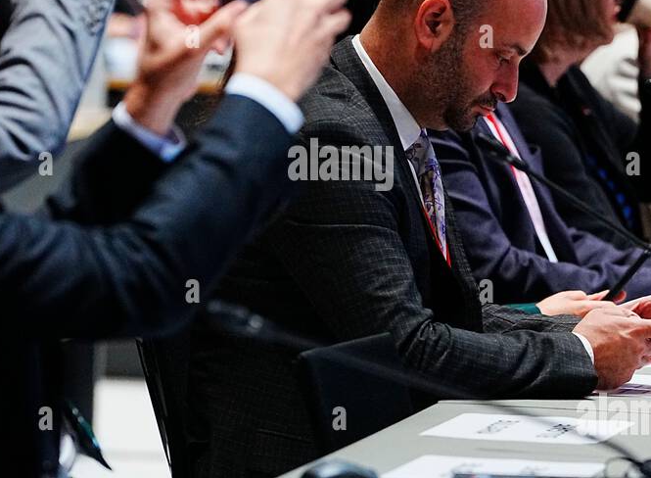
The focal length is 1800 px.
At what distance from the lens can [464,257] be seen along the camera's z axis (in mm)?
2632

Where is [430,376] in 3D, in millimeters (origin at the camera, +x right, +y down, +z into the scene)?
(138, 181, 2373)

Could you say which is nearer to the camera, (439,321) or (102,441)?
(439,321)

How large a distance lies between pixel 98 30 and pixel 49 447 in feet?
2.05

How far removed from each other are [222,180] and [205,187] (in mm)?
19

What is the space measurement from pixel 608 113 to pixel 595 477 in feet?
6.08

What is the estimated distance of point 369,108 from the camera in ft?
8.28

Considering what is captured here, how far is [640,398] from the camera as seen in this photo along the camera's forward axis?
2.44 meters

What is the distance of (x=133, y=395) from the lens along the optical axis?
531 cm

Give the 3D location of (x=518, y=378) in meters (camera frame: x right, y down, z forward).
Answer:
(0.26, 0.19, 2.40)

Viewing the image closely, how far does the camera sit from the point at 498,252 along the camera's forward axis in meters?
2.97

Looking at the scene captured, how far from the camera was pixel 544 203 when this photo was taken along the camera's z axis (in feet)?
10.8

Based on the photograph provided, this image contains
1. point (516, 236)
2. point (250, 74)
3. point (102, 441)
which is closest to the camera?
point (250, 74)

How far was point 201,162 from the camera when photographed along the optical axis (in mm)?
1688

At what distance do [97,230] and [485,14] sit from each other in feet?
3.24

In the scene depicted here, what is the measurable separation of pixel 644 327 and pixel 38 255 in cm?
111

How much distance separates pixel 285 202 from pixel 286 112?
0.17 metres

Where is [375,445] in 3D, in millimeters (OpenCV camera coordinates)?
(59, 244, 2137)

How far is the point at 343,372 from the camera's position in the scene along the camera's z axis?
7.42ft

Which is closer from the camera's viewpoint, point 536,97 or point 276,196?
point 276,196

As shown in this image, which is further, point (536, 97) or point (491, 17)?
point (536, 97)

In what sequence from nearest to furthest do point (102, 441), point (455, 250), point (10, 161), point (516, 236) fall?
point (10, 161), point (455, 250), point (516, 236), point (102, 441)

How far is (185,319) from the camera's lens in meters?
1.75
